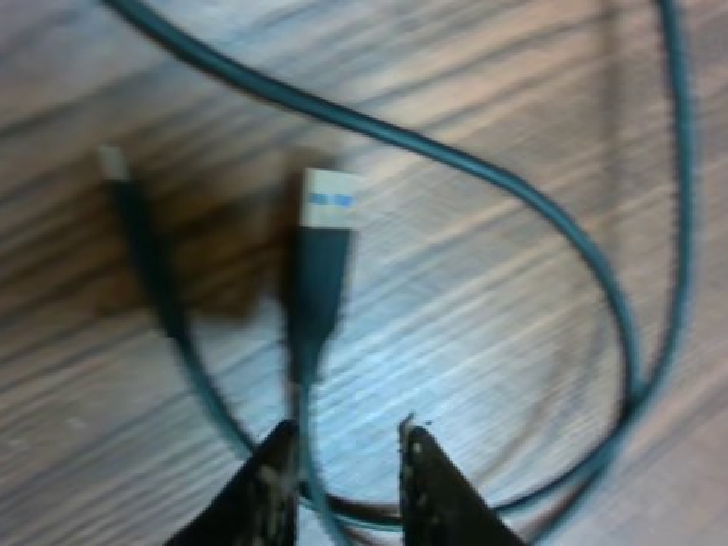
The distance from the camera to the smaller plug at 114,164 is 10.0 cm.
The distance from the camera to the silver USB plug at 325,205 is 10.7 cm.
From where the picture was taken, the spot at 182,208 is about 10.6 cm away.
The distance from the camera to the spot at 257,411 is 12.4 cm.
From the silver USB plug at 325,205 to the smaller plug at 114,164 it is 4.4 cm.
